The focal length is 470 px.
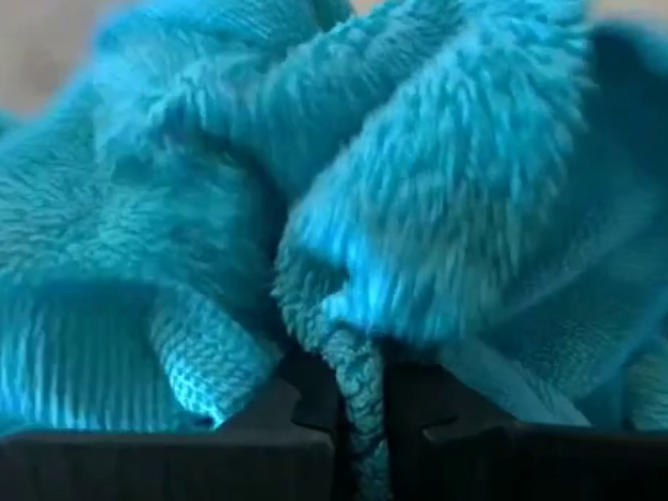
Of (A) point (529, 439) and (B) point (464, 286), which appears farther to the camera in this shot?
(B) point (464, 286)

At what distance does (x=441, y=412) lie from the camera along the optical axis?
6.3cm

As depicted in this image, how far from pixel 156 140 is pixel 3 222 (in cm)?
3.9

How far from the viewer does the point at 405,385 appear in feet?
0.234

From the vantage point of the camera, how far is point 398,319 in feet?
0.271

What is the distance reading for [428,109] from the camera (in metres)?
0.085

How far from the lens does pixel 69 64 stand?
0.625ft

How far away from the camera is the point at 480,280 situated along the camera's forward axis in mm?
87

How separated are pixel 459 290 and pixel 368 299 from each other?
16mm

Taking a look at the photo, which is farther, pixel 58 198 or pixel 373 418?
pixel 58 198

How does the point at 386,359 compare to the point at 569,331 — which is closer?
the point at 386,359

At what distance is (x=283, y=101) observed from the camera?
0.097m

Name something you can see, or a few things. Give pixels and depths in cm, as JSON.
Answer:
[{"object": "teal towel", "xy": [448, 181], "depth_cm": 8.4}]

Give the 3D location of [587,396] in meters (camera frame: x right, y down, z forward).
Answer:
(0.060, 0.035, 0.115)

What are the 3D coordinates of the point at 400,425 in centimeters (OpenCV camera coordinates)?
(0.9, 2.4, 6.5)

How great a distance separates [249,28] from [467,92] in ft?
0.183

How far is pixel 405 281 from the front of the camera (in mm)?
83
